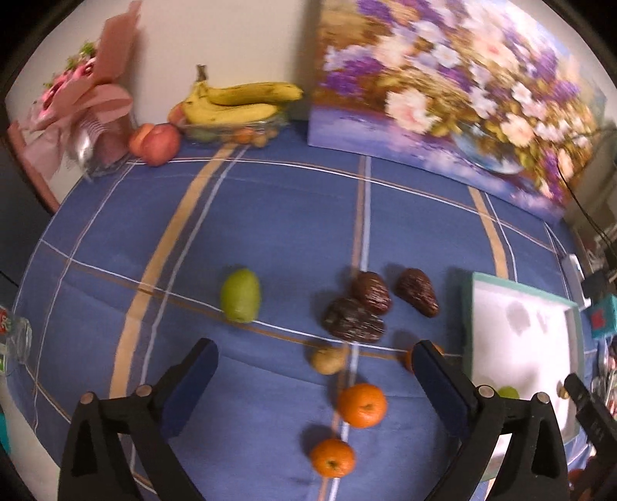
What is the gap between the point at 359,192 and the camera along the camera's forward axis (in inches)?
11.85

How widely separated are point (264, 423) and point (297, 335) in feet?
0.29

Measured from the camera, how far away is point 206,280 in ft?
0.76

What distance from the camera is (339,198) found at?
29.4 cm

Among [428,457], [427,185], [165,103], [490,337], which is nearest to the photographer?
[428,457]

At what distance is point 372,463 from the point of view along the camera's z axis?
15.6 centimetres

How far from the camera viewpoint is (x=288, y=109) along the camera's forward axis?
0.33 metres

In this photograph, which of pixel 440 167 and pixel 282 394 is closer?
pixel 282 394

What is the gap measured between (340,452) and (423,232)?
260 millimetres

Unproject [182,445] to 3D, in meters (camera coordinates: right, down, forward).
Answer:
(-0.120, 0.163, 0.150)

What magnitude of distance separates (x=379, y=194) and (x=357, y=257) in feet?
0.36

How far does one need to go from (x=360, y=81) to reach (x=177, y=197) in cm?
31.7

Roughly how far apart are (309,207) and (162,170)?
0.27 metres

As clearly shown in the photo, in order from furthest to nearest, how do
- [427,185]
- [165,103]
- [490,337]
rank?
[165,103] → [427,185] → [490,337]

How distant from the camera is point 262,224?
268mm

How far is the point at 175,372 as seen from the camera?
7.3 centimetres

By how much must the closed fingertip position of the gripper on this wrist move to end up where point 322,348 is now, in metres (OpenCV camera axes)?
(0.010, 0.031, 0.062)

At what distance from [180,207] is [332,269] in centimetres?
22.0

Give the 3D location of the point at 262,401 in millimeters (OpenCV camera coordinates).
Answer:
(-43, 114, 181)

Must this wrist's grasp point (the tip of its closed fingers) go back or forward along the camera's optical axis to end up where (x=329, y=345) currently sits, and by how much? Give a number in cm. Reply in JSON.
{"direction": "forward", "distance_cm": 7.8}

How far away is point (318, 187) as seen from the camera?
0.30 m

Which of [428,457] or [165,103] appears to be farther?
[165,103]

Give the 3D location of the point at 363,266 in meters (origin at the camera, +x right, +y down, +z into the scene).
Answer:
(0.056, -0.005, 0.248)

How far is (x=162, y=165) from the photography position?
328 millimetres

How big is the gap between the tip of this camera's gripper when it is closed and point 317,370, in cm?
7.5

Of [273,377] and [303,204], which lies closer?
[273,377]

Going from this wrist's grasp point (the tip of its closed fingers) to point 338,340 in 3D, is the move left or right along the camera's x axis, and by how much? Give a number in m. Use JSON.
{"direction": "right", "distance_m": 0.025}
